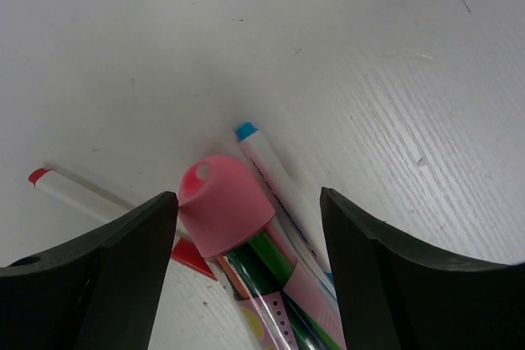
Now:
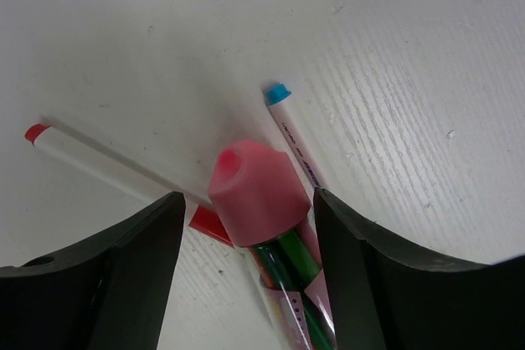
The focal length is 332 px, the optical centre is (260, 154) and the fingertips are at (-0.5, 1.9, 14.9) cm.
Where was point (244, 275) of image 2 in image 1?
[228, 307]
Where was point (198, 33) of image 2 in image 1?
[173, 81]
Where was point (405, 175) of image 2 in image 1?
[379, 204]
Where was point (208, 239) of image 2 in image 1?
[191, 272]
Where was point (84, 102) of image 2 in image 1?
[79, 148]
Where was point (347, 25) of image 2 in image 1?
[307, 65]
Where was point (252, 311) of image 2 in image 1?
[238, 344]
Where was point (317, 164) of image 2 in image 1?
[287, 197]
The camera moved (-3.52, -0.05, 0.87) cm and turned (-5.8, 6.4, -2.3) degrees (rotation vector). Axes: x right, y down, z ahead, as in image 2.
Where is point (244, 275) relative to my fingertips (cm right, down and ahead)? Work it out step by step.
Same point in image 1: (228, 307)
Lens distortion: small
Without the rotation = (228, 307) rotated by (5.8, -6.4, 2.3) degrees = (187, 268)
Disparity in x = 187 - 244 = -57 px
Pixels from centre = 187 - 260 = -73 px
Depth = (focal length * move right - pixels from centre * move ahead) / disparity = (332 * (-3.52) - (-73) * 0.87) / (-57) = (-1168.64 - (-63.51)) / (-57) = -1105.13 / (-57) = 19.4 cm
Right of the camera = (x - centre x) * depth / focal length = (244 - 260) * 19.4 / 332 = -0.9 cm
Down from the camera = (y - centre y) * depth / focal length = (275 - 154) * 19.4 / 332 = 7.1 cm
From the fingertips = (right, down, depth) - fingertips = (-0.9, 7.1, 19.4) - (-0.5, 1.9, 14.9) = (-0.4, 5.2, 4.5) cm
Would closing now pinch that exact spot? no
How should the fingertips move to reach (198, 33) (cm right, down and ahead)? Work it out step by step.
Same point in image 1: (173, 81)
Lens distortion: small
Without the rotation = (173, 81) rotated by (5.8, -6.4, 2.3) degrees = (133, 37)
Disparity in x = 133 - 198 = -65 px
Pixels from centre = 133 - 260 = -127 px
Depth = (focal length * move right - pixels from centre * move ahead) / disparity = (332 * (-3.52) - (-127) * 0.87) / (-65) = (-1168.64 - (-110.49)) / (-65) = -1058.15 / (-65) = 16.3 cm
Right of the camera = (x - centre x) * depth / focal length = (198 - 260) * 16.3 / 332 = -3.0 cm
Down from the camera = (y - centre y) * depth / focal length = (33 - 154) * 16.3 / 332 = -5.9 cm
From the fingertips = (right, down, depth) - fingertips = (-3.0, -5.9, 16.3) - (-0.5, 1.9, 14.9) = (-2.5, -7.8, 1.4) cm
Would closing now pinch that exact spot? no
